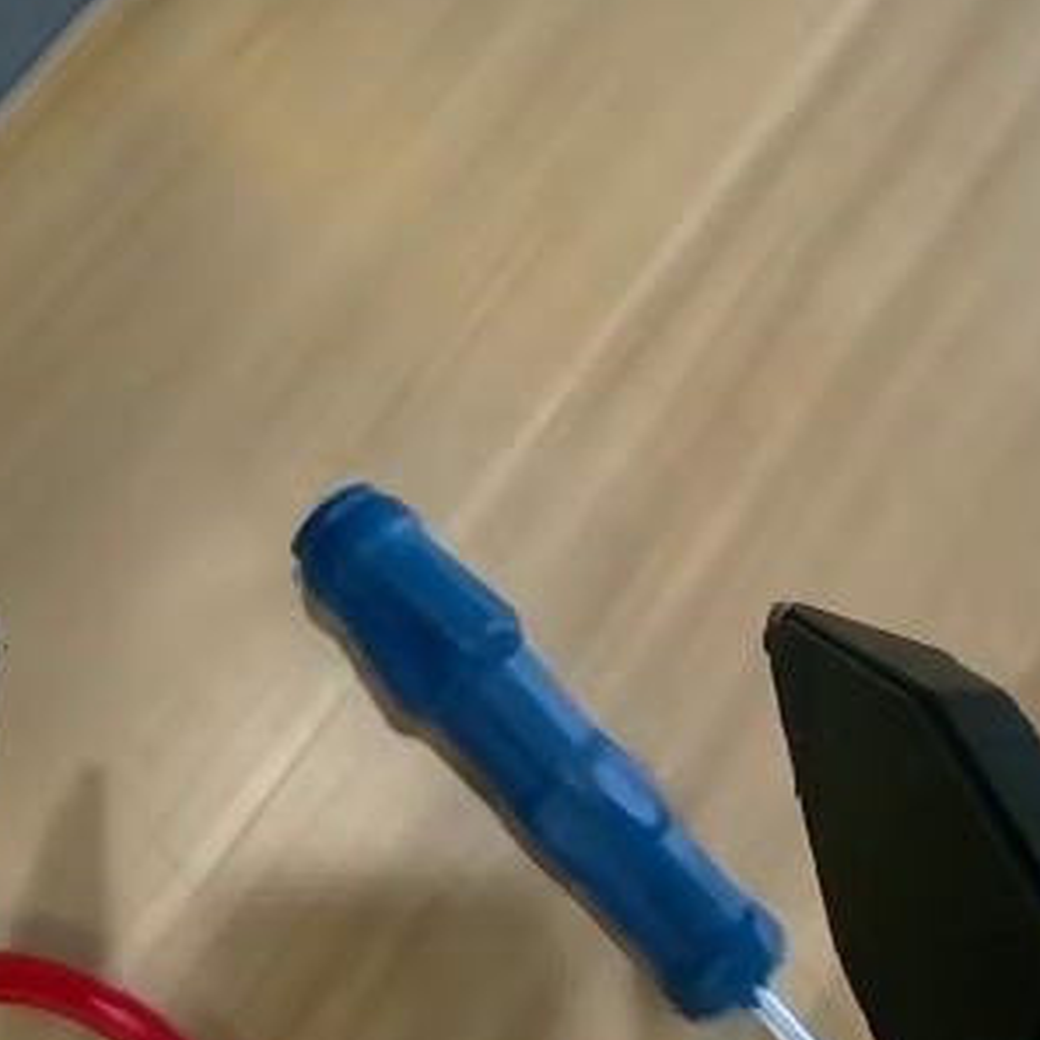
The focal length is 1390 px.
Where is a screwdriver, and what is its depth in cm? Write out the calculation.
Position in the image: (435, 635)
Opposite edges: (562, 879), (661, 795)
Apparent size = sqrt((661 - 562)**2 + (879 - 795)**2) = 130 px
Actual size ~ 1.7 cm
Depth = focal length * actual size / apparent size = 1390 * 1.7 / 130 = 18.2 cm
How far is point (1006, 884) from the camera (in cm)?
8.9
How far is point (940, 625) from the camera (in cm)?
20.1
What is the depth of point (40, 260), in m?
0.213
